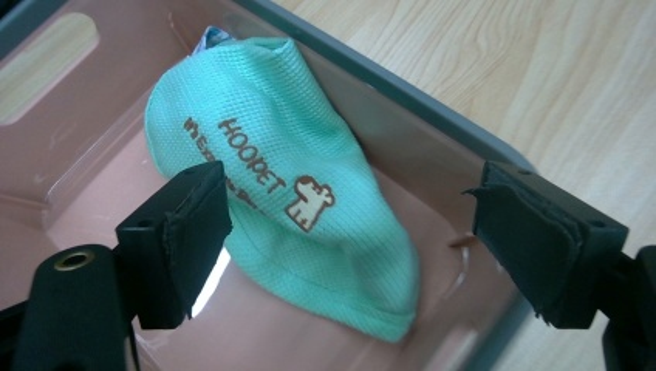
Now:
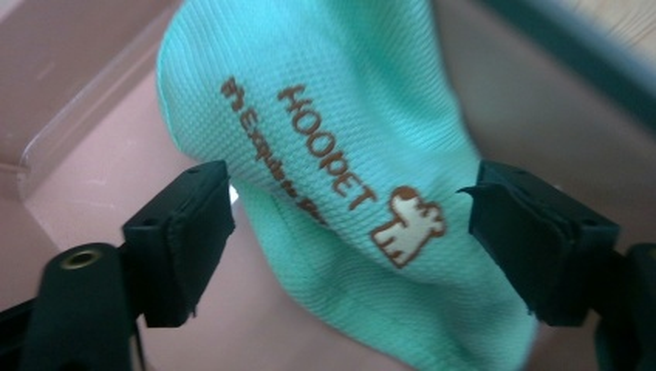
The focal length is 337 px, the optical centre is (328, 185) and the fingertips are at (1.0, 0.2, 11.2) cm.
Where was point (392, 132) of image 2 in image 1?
[302, 145]
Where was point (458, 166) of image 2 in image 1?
[349, 162]
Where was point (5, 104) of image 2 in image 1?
[38, 156]
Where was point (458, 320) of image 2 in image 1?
[355, 270]
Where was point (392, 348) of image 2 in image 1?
[323, 309]
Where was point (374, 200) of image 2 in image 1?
[284, 186]
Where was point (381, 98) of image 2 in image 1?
[295, 124]
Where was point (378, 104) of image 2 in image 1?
[293, 129]
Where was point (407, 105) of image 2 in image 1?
[312, 128]
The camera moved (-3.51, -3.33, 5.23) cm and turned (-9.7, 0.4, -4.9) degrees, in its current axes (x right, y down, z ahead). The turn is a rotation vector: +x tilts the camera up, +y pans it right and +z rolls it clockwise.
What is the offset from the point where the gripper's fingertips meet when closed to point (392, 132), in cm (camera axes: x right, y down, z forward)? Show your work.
Match in image 1: (302, 145)
Lens distortion: small
Without the rotation = (302, 145) rotated by (9.7, -0.4, 4.9) degrees = (305, 83)
Parallax in x = 305 − 392 = -87 px
Pixels from centre = 305 − 328 = -23 px
Depth = (focal length × move right − pixels from centre × move ahead) ÷ parallax = (337 × (-3.51) − (-23) × 5.23) ÷ (-87) = (-1182.87 − (-120.29)) ÷ (-87) = -1062.58 ÷ (-87) = 12.2 cm
Right of the camera = (x − centre x) × depth ÷ focal length = (392 − 328) × 12.2 ÷ 337 = 2.3 cm
Down from the camera = (y − centre y) × depth ÷ focal length = (132 − 185) × 12.2 ÷ 337 = -1.9 cm
From the fingertips = (right, down, depth) − fingertips = (2.3, -1.9, 12.2) − (1.0, 0.2, 11.2) = (1.3, -2.1, 1.0) cm
Is that point where the fingertips would close? no
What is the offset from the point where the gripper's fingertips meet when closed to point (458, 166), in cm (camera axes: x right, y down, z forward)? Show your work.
Match in image 1: (349, 162)
Lens distortion: small
Without the rotation = (349, 162) rotated by (9.7, -0.4, 4.9) degrees = (352, 105)
Parallax in x = 352 − 458 = -106 px
Pixels from centre = 352 − 328 = 24 px
Depth = (focal length × move right − pixels from centre × move ahead) ÷ parallax = (337 × (-3.51) − 24 × 5.23) ÷ (-106) = (-1182.87 − 125.52) ÷ (-106) = -1308.39 ÷ (-106) = 12.3 cm
Right of the camera = (x − centre x) × depth ÷ focal length = (458 − 328) × 12.3 ÷ 337 = 4.7 cm
Down from the camera = (y − centre y) × depth ÷ focal length = (166 − 185) × 12.3 ÷ 337 = -0.7 cm
From the fingertips = (right, down, depth) − fingertips = (4.7, -0.7, 12.3) − (1.0, 0.2, 11.2) = (3.7, -0.9, 1.1) cm
Is that point where the fingertips would close? maybe
